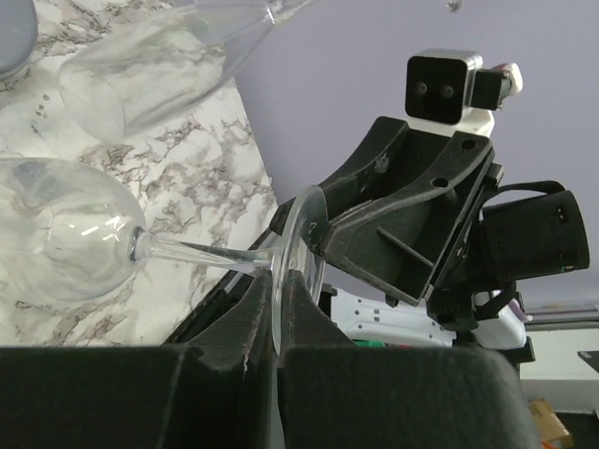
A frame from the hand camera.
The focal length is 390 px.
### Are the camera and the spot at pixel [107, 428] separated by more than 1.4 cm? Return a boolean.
true

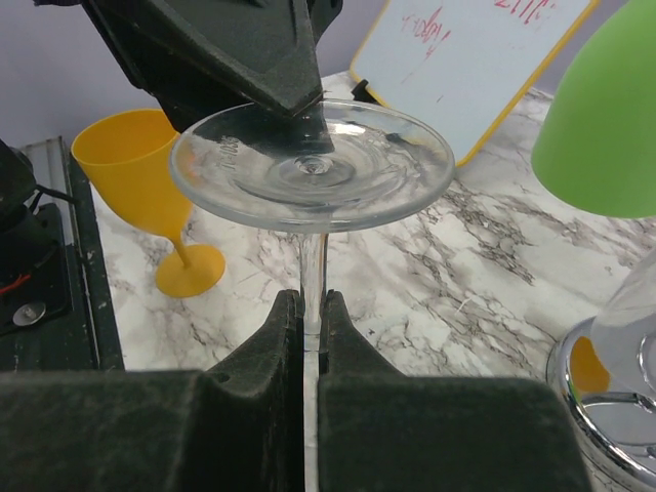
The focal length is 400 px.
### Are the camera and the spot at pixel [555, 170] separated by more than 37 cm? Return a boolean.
false

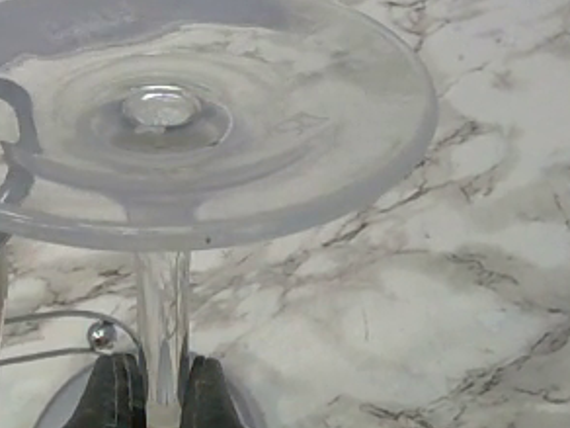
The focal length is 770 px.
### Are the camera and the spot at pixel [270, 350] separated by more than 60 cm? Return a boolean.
false

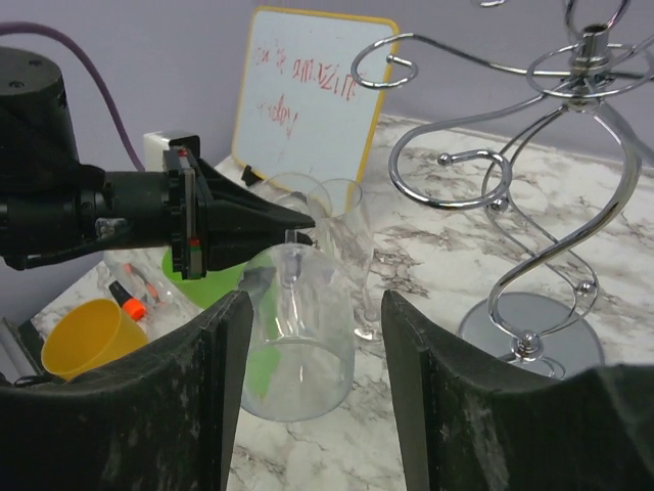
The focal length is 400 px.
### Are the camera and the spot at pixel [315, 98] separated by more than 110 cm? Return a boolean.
false

